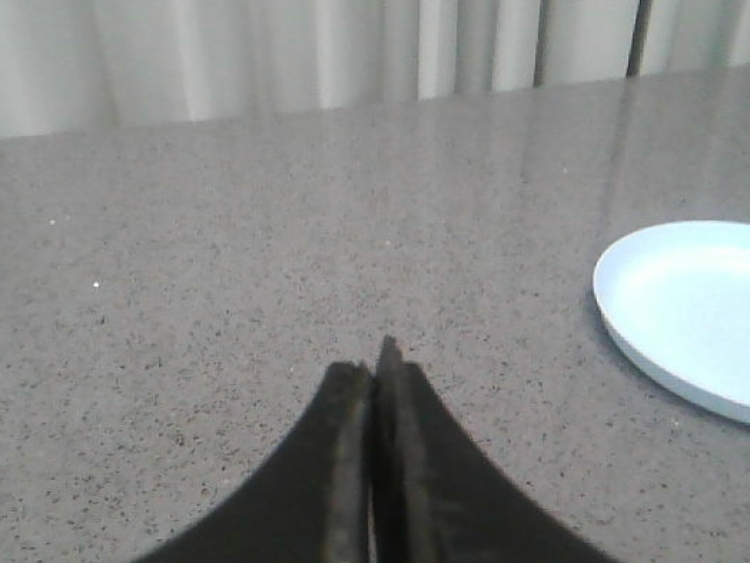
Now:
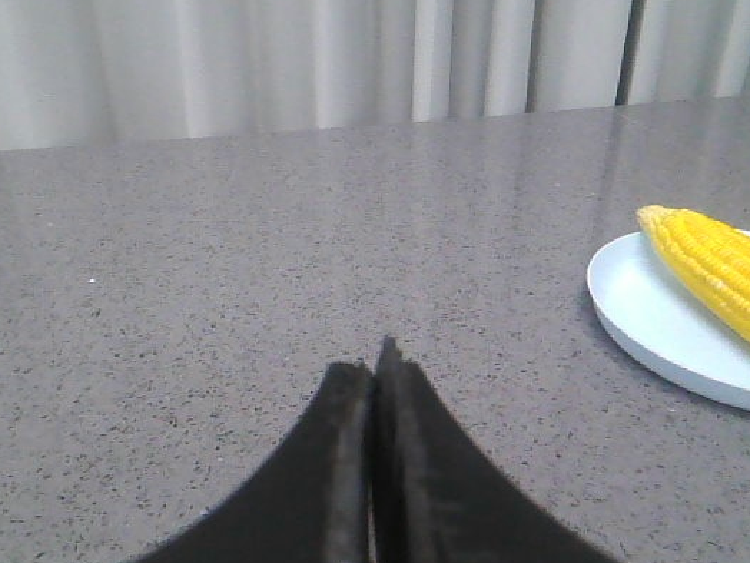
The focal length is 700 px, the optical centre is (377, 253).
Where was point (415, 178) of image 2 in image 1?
[420, 164]
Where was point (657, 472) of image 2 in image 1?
[661, 491]
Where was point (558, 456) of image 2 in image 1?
[562, 475]
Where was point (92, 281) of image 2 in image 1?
[96, 285]
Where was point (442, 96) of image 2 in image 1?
[448, 72]
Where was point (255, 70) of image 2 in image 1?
[255, 50]
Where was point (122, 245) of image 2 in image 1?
[125, 244]
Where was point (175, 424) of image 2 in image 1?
[181, 443]
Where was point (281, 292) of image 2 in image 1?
[285, 296]
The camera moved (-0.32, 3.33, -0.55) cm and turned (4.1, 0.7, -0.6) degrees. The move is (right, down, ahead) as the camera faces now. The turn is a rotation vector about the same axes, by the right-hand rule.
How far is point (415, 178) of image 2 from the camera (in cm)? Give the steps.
In image 1: (420, 164)
Lens distortion: small
Without the rotation = (420, 164) rotated by (-4.1, -0.7, 0.6) degrees = (412, 215)
Disparity in y = 215 - 178 = 37 px
Pixels from centre = 215 - 253 = -38 px
Depth = (focal length * move down - pixels from centre * move ahead) / disparity = (700 * 3.33 - (-38) * (-0.55)) / 37 = (2331 - 20.9) / 37 = 2310.1 / 37 = 62.4 cm
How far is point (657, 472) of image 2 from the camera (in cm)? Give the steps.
In image 1: (661, 491)
Lens distortion: small
Without the rotation = (661, 491) rotated by (-4.1, -0.7, 0.6) degrees = (656, 550)
Disparity in y = 550 - 472 = 78 px
Pixels from centre = 550 - 253 = 297 px
Depth = (focal length * move down - pixels from centre * move ahead) / disparity = (700 * 3.33 - 297 * (-0.55)) / 78 = (2331 - (-163.35)) / 78 = 2494.35 / 78 = 32.0 cm
